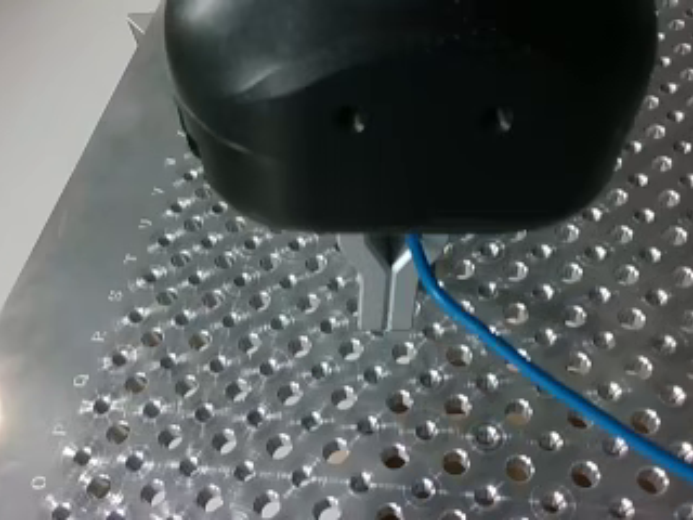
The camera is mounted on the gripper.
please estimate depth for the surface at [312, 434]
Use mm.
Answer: approx. 228 mm
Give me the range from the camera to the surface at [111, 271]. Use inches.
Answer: approx. 11.2 in
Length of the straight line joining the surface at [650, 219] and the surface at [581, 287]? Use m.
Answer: approx. 0.044 m
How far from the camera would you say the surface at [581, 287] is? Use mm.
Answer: approx. 251 mm
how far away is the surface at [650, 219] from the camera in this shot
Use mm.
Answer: approx. 266 mm
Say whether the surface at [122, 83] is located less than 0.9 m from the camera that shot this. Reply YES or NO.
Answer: YES
